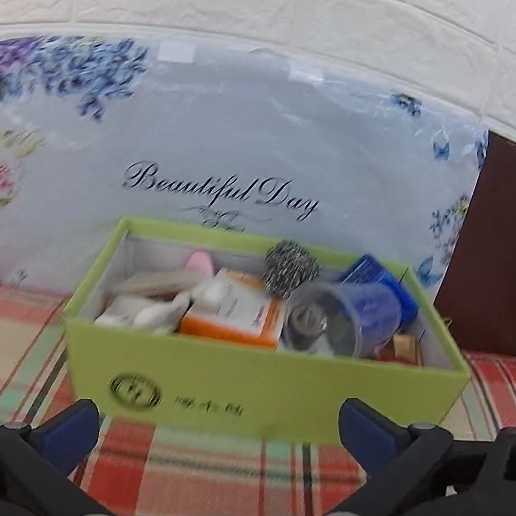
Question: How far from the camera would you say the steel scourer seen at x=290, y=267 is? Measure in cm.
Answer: 32.8 cm or so.

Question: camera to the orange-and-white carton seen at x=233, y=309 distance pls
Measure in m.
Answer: Estimated at 0.302 m.

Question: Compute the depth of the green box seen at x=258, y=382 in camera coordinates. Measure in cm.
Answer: Roughly 25.9 cm.

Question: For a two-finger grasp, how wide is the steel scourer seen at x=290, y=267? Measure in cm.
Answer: I'd estimate 4.7 cm.

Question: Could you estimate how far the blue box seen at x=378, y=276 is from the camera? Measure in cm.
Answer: The camera is 32.9 cm from the blue box seen at x=378, y=276.

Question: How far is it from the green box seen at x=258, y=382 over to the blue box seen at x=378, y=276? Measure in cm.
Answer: My estimate is 14.8 cm.

